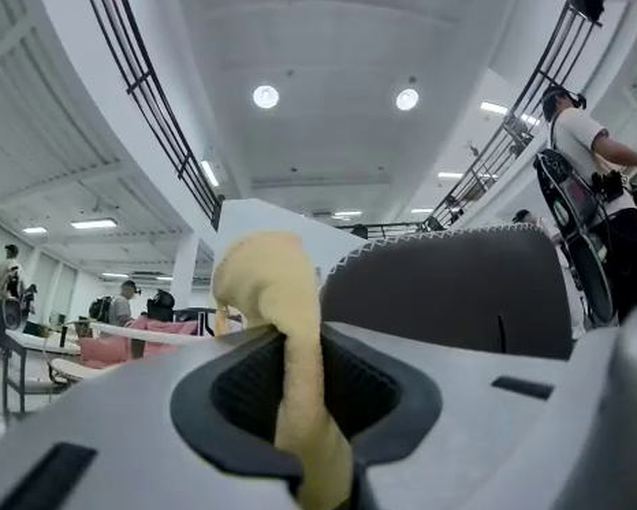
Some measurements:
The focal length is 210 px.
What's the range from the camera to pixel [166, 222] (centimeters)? Roughly 317.6 cm.
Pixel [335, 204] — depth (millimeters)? Depth: 8878 mm.
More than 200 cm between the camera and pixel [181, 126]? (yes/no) Yes.
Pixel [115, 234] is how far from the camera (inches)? I'd say 127.9 in.
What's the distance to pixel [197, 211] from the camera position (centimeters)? It's about 309.4 cm away.
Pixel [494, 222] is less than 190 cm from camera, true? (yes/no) No.
